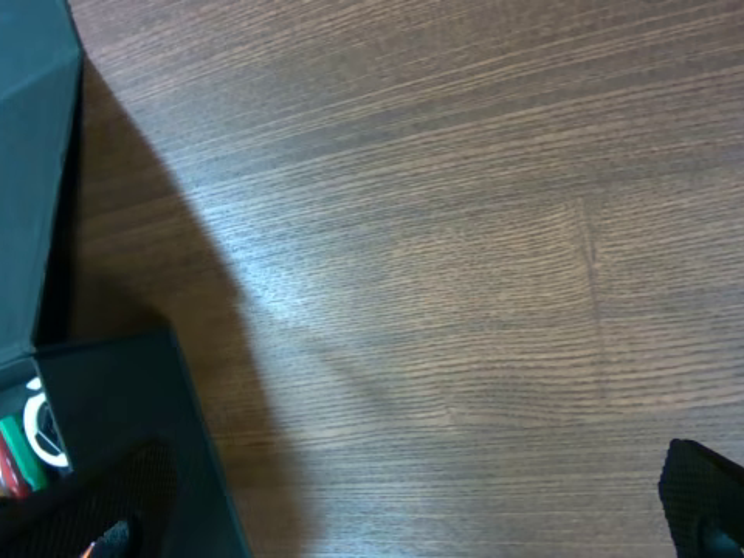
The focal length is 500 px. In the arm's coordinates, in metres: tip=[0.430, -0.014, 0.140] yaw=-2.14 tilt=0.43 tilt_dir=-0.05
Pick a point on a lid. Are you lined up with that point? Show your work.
Lid: pixel (2, 41)
Going straight down, the gripper lands at: (491, 332)
Error right in the picture ~ -0.294 m
Error up in the picture ~ 0.164 m
Picture right, in the arm's axes = (cos(yaw), sin(yaw)) = (cos(-2.14), sin(-2.14)) = (-0.539, -0.842)
Picture up, in the arm's axes = (-sin(yaw), cos(yaw)) = (0.842, -0.539)
Move = error right * picture right + error up * picture up = -0.294 * (-0.539, -0.842) + 0.164 * (0.842, -0.539) = (0.297, 0.159) m
Target = tip + move = (0.430, -0.014) + (0.297, 0.159) = (0.727, 0.145) m
Length of the move = sqrt(0.297**2 + 0.159**2) = 0.337 m
Lined up (within 0.02 m)? 0.337 >= 0.02, so no
